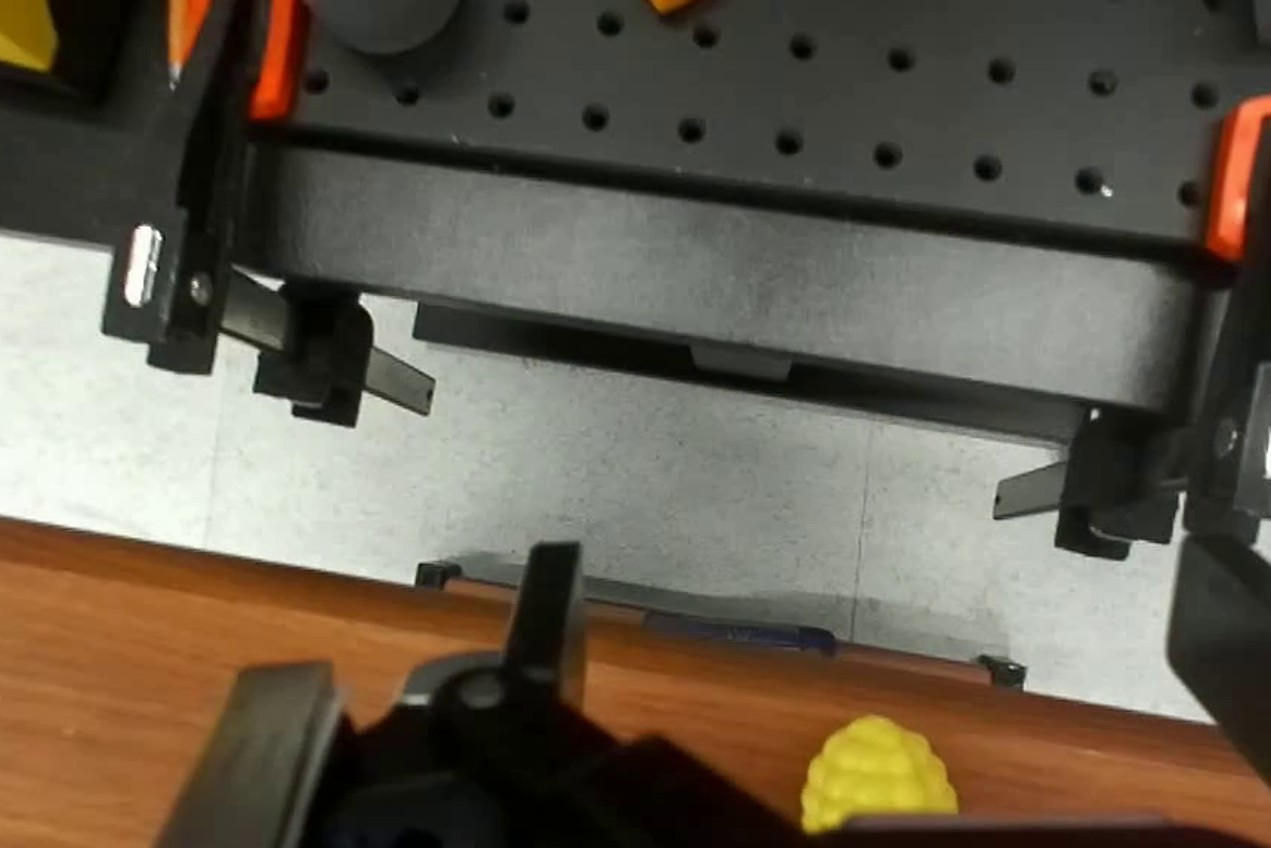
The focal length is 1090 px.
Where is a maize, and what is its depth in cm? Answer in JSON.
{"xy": [876, 773], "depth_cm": 21.7}
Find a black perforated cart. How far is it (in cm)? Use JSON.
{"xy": [776, 92], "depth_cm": 28.3}
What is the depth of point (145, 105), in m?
0.313
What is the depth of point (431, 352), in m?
1.039
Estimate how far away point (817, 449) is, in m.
1.024
